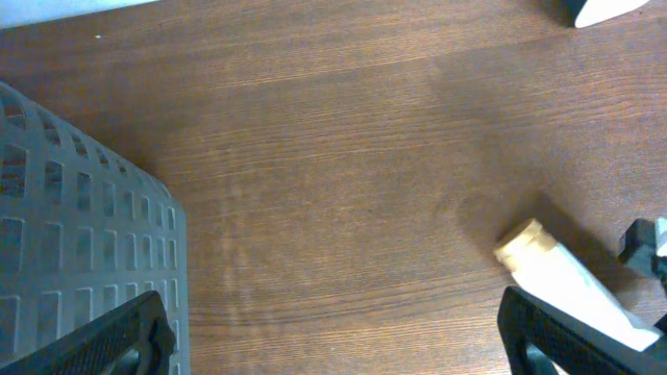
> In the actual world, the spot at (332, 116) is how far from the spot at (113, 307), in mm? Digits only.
273
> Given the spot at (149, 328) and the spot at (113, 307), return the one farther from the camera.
spot at (113, 307)
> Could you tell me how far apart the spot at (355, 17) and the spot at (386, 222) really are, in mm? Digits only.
254
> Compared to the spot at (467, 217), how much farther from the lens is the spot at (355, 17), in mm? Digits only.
66
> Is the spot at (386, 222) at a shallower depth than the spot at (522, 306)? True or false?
false
